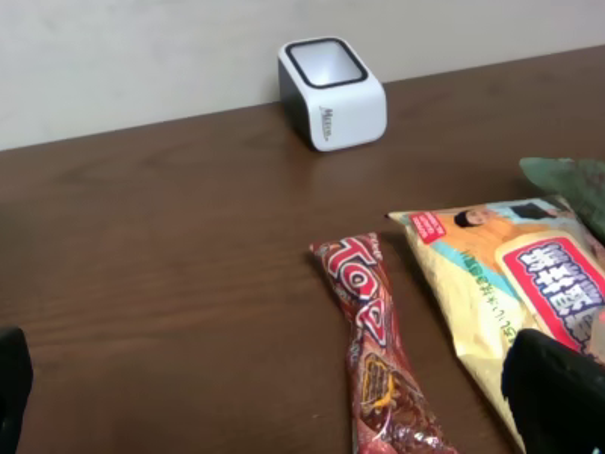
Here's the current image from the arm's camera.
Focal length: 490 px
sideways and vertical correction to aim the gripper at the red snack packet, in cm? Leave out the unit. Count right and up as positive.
+6.4, -13.6
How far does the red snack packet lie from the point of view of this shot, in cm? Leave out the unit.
23.4
